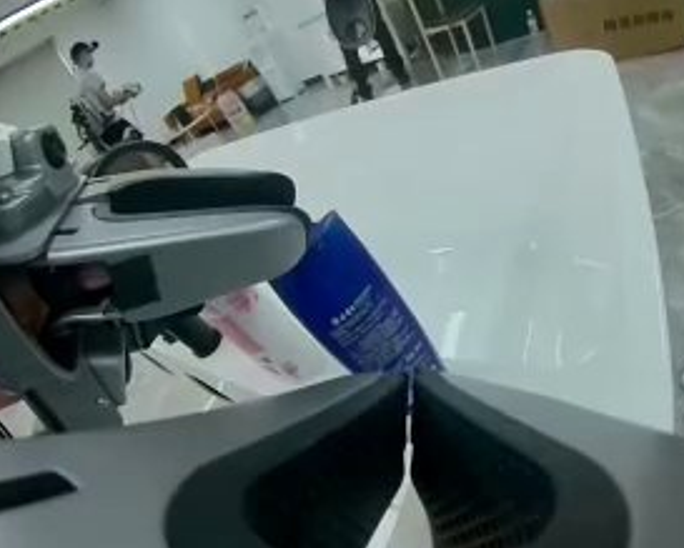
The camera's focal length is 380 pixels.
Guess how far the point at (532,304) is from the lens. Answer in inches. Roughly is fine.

~14in

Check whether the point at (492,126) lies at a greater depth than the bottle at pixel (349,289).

yes

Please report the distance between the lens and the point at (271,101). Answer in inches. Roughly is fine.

~171in

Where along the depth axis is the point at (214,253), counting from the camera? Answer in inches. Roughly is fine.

~6in

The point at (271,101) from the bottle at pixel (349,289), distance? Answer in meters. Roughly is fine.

~4.75m

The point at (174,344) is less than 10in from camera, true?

no

